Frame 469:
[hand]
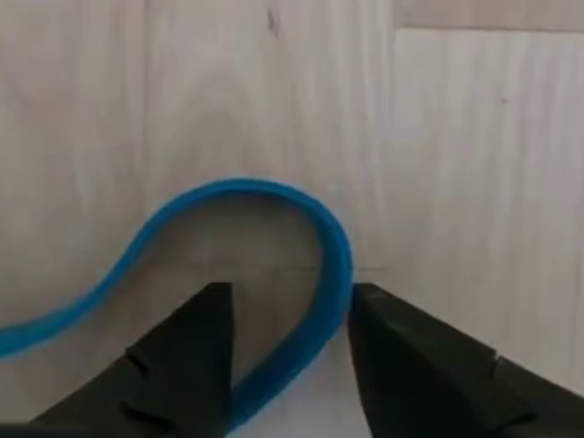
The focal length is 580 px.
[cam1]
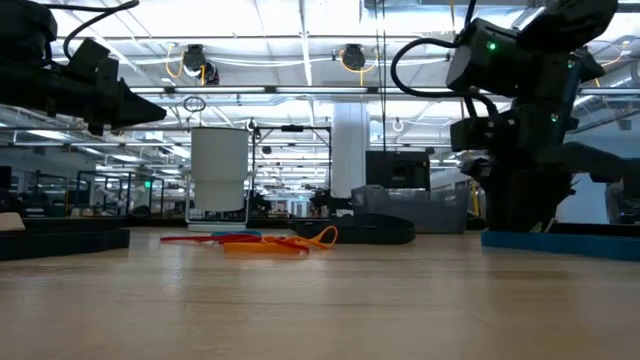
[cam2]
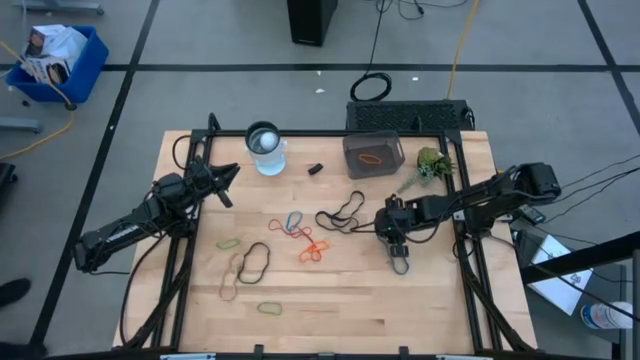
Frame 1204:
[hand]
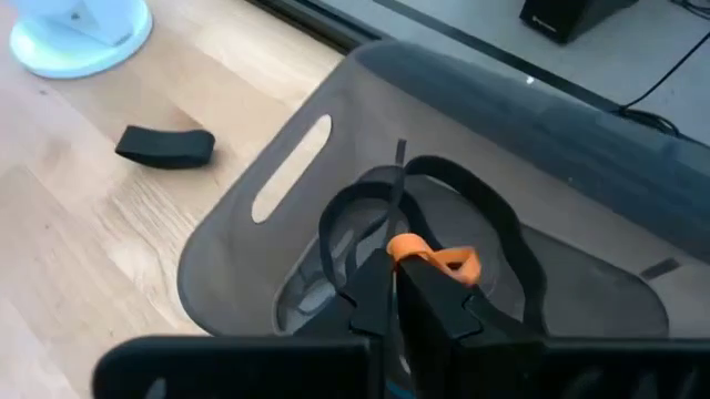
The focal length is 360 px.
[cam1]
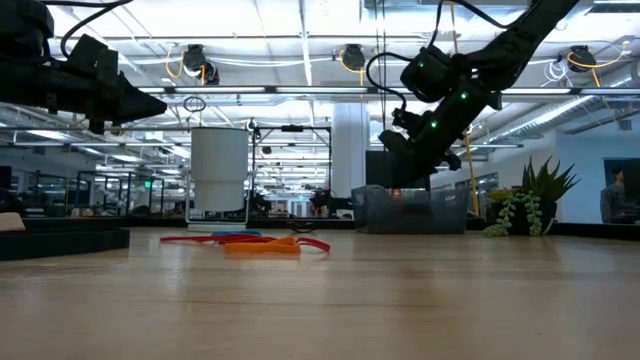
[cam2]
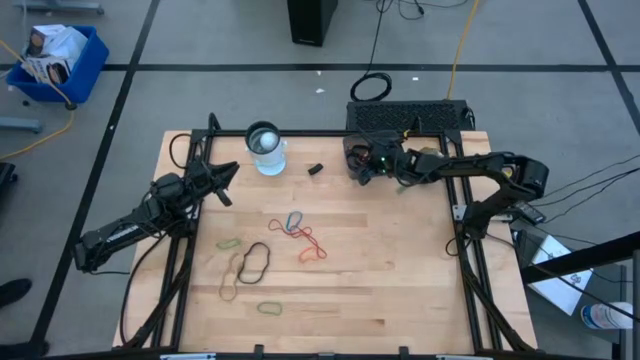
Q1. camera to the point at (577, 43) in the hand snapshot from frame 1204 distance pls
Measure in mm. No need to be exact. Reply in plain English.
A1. About 1496 mm from the camera.

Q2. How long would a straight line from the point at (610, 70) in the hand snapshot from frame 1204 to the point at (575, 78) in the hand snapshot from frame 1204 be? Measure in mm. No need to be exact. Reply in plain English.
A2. 160 mm or so.

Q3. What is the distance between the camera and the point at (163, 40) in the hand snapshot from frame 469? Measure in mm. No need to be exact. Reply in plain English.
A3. That's 99 mm.

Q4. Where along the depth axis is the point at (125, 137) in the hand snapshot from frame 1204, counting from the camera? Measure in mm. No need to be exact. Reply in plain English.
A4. Estimated at 215 mm.

